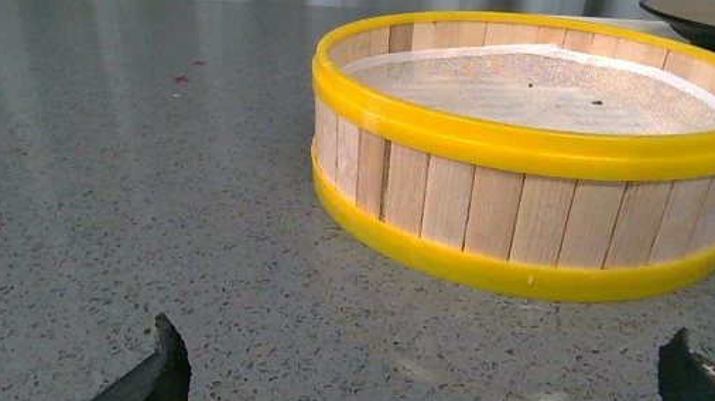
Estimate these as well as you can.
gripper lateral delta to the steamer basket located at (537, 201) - Right: 5.2 cm
